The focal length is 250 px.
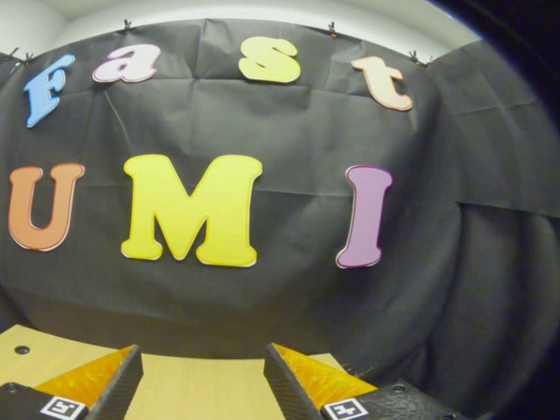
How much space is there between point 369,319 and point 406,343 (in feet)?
0.850

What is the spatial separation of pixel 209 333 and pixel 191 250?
27.4cm

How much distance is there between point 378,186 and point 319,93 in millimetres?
357

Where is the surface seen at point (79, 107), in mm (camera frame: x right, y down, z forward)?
(-560, -395, 509)

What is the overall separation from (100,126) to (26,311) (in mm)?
723

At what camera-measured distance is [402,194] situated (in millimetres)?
686

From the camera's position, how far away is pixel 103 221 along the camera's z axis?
516mm

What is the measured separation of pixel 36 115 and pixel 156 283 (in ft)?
2.490

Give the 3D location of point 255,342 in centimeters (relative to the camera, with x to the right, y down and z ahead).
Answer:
(-4.7, 42.6, 62.0)

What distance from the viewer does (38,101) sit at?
17.90 inches

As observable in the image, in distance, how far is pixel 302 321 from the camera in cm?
63.9

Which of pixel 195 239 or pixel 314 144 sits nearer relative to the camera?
pixel 195 239

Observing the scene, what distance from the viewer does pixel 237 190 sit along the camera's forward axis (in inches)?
23.23

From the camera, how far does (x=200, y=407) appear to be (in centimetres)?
36.6

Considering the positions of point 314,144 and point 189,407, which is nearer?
point 189,407

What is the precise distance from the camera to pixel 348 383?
0.088m

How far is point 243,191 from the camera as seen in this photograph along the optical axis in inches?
23.35

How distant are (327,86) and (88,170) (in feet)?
2.523

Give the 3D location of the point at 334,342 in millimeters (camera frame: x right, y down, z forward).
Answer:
(205, 460, 678)

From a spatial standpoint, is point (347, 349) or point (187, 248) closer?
point (187, 248)

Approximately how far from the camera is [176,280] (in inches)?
21.61
